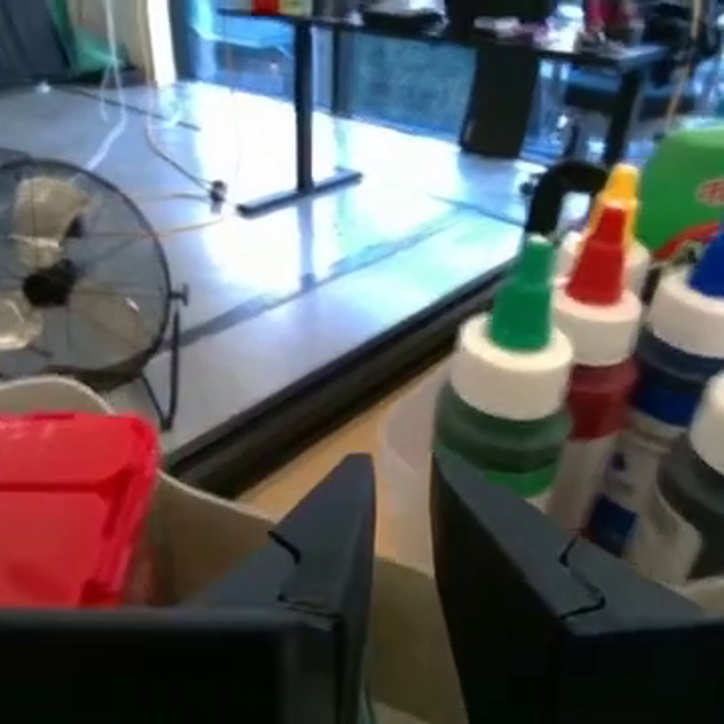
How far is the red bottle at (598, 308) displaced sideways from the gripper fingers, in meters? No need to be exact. 0.06 m to the right or so.
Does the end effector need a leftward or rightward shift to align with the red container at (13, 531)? Confirmed: left.
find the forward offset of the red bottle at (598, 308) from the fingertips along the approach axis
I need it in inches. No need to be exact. Roughly 3 in.
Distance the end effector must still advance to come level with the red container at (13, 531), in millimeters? Estimated 6 mm.
